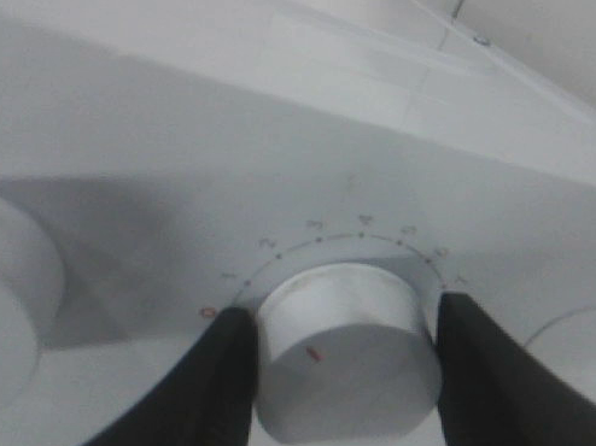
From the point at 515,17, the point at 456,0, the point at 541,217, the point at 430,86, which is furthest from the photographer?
the point at 456,0

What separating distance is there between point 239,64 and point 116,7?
27 mm

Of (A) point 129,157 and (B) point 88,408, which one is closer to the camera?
(A) point 129,157

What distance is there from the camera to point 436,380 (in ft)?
0.375

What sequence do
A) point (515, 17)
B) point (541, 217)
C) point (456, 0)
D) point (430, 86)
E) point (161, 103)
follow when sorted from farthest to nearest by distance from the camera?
point (456, 0), point (515, 17), point (430, 86), point (541, 217), point (161, 103)

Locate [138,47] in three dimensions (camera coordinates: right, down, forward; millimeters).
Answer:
(-26, -29, 100)

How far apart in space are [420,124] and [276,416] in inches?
2.40

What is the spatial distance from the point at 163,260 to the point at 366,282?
0.038 meters

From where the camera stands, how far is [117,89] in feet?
0.320

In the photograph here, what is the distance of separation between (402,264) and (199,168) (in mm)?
45

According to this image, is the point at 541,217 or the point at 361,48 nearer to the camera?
the point at 541,217

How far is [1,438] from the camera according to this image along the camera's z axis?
0.130 meters

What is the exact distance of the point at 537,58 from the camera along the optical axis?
268mm

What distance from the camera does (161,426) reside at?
0.260 ft

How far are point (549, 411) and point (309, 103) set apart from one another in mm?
61

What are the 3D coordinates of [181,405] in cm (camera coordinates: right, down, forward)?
(-1.5, 2.4, 8.4)

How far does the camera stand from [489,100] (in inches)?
6.24

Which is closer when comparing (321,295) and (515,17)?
(321,295)

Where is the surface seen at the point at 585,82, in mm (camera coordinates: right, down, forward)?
(115, -56, 234)

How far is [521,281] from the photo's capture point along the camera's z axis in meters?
0.130

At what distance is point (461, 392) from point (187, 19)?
91mm

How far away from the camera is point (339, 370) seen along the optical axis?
10.9cm

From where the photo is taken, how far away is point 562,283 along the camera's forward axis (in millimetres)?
132
